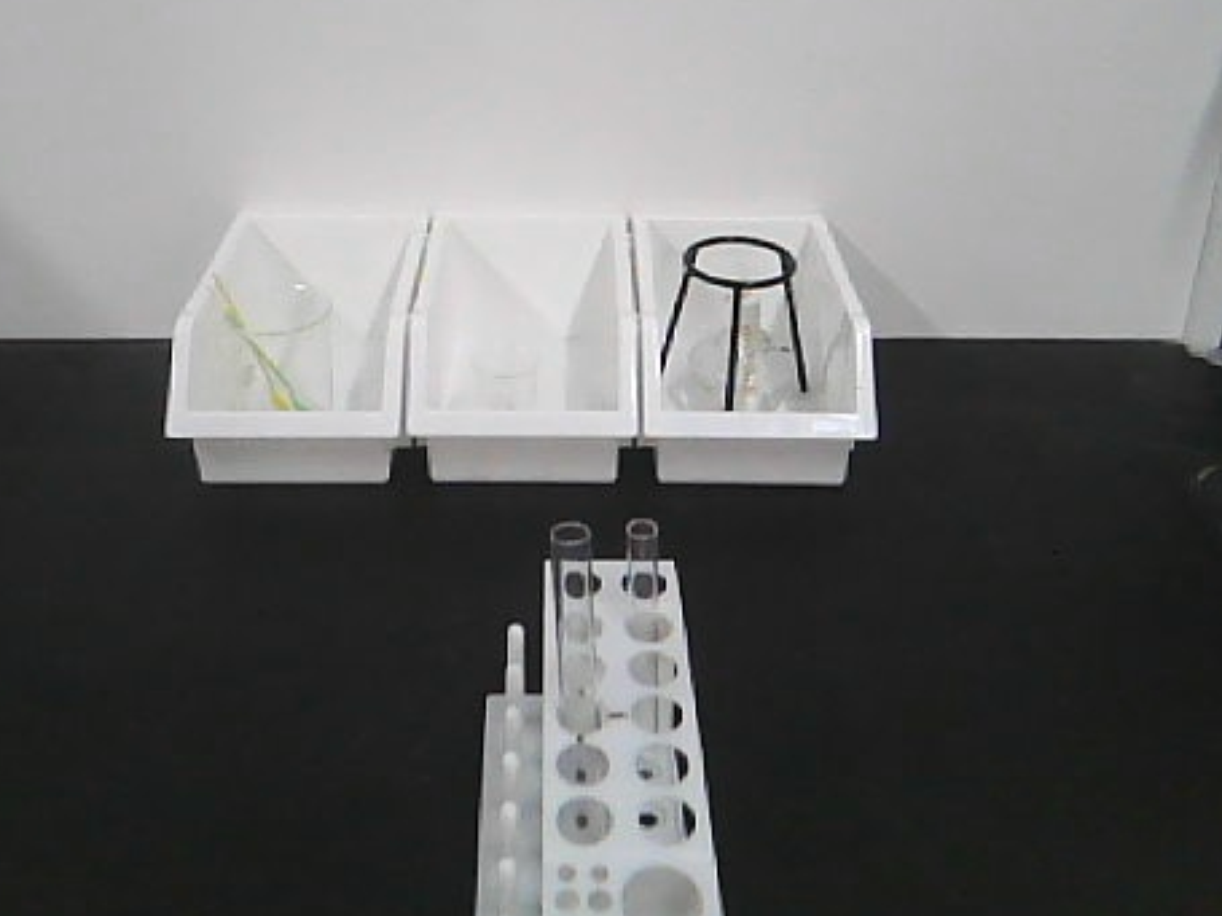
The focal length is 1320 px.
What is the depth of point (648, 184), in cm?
107.2
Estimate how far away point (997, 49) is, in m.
1.028
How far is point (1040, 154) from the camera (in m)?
1.065
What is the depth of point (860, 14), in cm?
101.5
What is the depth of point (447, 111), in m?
1.050
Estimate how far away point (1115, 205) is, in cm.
108.5
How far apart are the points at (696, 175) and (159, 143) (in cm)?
43.3
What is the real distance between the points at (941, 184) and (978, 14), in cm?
13.7
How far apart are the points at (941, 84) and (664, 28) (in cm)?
22.3
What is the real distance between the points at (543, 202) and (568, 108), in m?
0.081
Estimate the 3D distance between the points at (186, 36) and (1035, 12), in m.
0.658
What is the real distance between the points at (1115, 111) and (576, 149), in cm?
43.2
